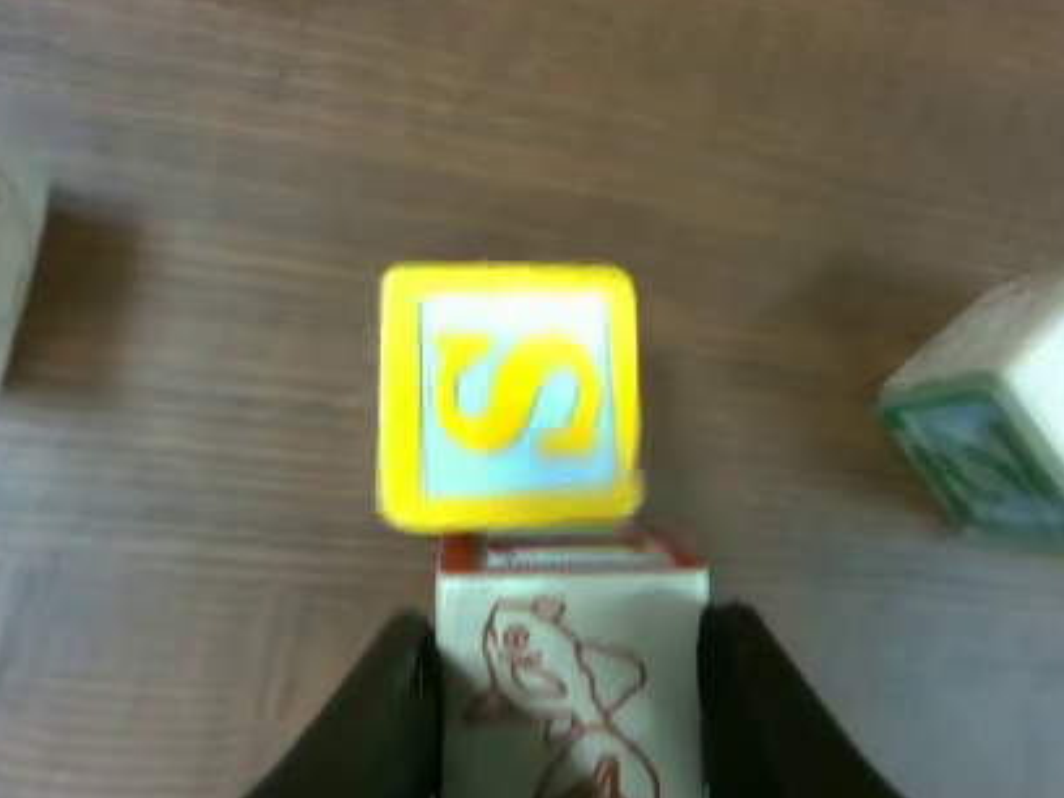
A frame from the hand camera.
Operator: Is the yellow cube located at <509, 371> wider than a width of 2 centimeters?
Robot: yes
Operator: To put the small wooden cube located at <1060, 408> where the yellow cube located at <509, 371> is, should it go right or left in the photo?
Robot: left
